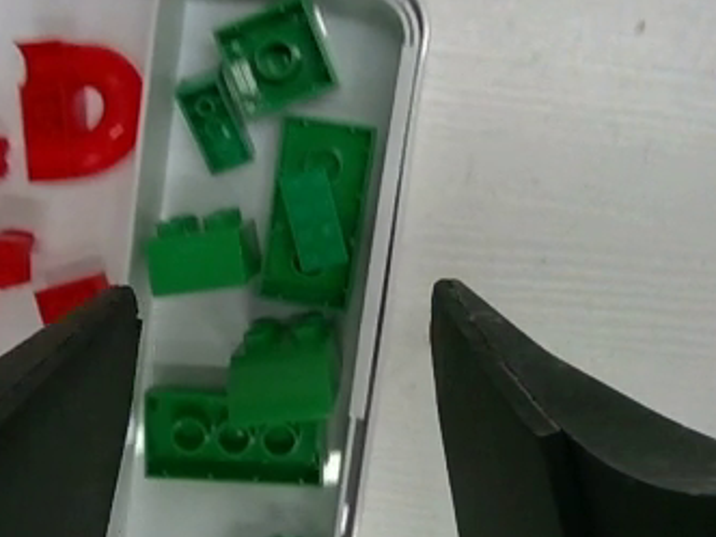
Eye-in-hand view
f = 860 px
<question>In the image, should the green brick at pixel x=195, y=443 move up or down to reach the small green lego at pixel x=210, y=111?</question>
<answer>Up.</answer>
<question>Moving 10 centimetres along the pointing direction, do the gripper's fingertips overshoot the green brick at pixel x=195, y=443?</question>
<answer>Yes.</answer>
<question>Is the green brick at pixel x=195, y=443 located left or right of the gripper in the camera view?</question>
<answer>Left.</answer>
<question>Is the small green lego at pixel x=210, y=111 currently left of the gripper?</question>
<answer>Yes.</answer>
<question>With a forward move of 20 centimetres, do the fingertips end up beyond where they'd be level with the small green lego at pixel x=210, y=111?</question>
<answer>Yes.</answer>
